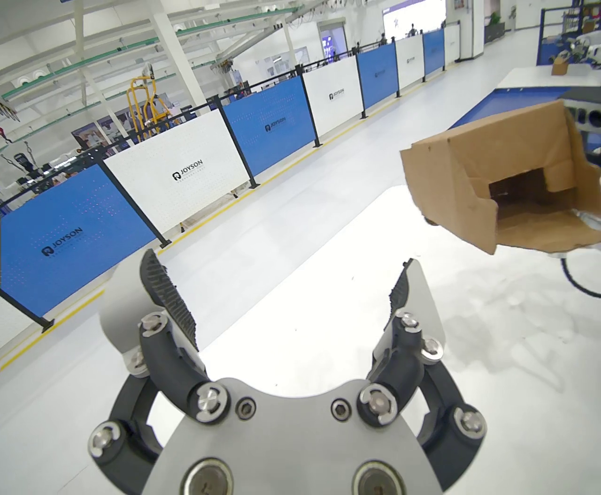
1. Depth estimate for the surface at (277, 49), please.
Roughly 19.6 feet from the viewpoint.
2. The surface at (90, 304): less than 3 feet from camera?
Nope
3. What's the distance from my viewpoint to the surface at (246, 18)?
Depth: 17.3 feet.
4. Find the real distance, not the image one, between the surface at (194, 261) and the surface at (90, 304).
About 3.8 feet apart.
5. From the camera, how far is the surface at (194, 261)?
Somewhere near 7.1 feet.
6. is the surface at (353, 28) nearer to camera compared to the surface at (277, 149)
Nope
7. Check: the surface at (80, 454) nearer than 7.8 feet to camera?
Yep
